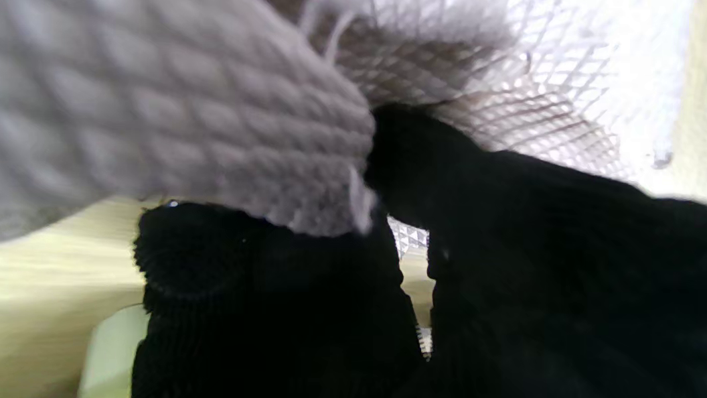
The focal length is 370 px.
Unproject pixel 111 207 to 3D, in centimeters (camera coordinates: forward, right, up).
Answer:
(9.4, -6.2, -0.2)

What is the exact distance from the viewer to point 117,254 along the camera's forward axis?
11.4 centimetres

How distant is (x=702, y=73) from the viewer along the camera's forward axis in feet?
0.376

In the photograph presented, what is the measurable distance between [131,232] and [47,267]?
0.097ft

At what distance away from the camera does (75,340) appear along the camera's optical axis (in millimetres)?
163

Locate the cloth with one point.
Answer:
(143, 104)

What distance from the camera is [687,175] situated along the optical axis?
208 millimetres

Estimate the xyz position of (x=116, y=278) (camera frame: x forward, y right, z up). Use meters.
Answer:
(0.126, -0.081, -0.027)

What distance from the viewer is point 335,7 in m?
0.072

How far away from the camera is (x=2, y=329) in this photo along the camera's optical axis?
0.135 meters

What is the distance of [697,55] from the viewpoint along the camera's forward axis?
106 millimetres

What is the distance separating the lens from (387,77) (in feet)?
0.288
